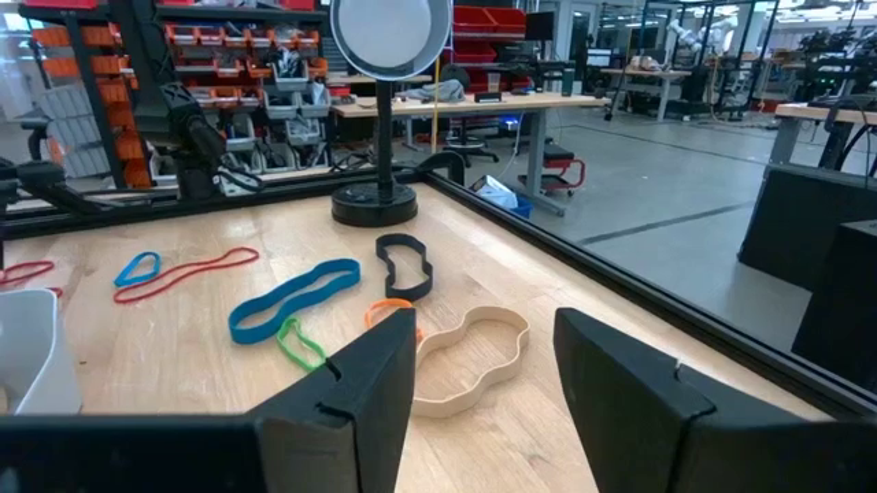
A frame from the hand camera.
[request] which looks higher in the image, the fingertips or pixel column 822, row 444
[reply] the fingertips
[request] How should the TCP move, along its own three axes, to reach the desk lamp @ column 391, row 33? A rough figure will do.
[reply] 63 millimeters to the left, 103 millimeters up, 415 millimeters forward
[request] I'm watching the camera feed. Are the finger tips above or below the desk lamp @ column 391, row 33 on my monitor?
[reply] below
